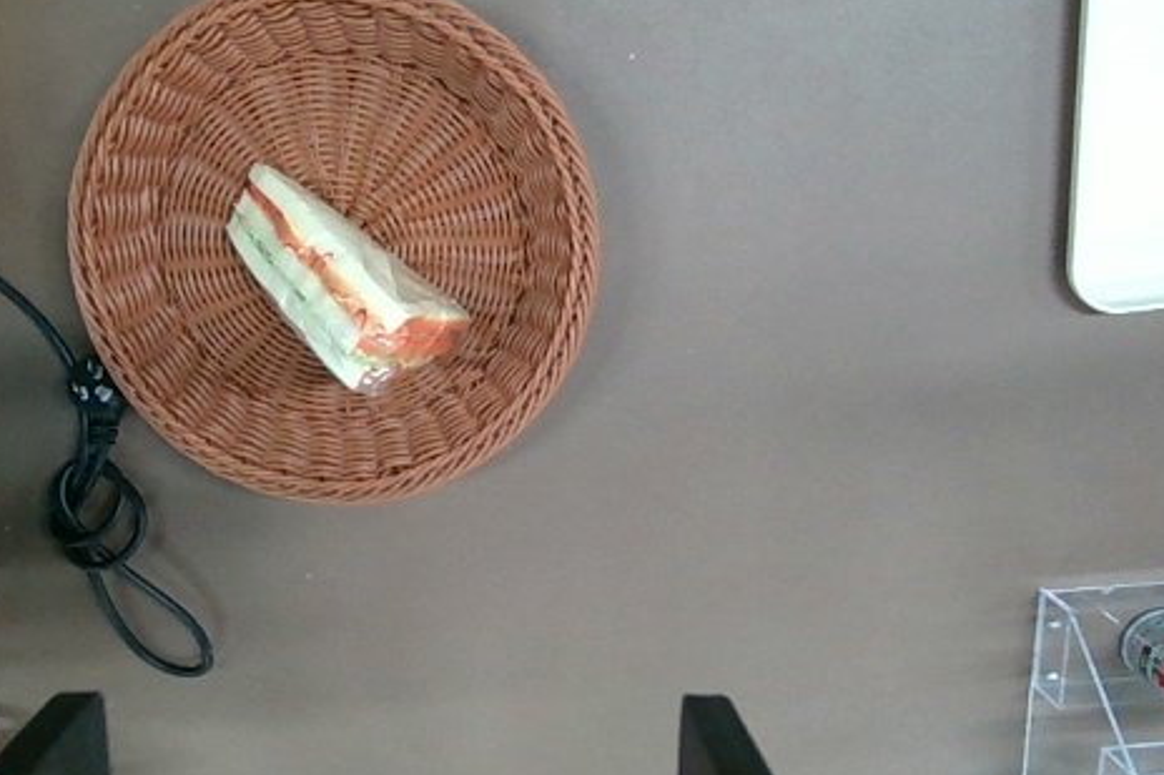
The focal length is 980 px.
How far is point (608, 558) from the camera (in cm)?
65.2
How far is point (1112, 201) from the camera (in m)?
0.59
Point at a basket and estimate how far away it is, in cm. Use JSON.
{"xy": [169, 322], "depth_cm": 58.2}
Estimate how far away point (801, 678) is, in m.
0.68
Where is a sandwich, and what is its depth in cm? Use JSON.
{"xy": [337, 277], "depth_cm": 49.5}
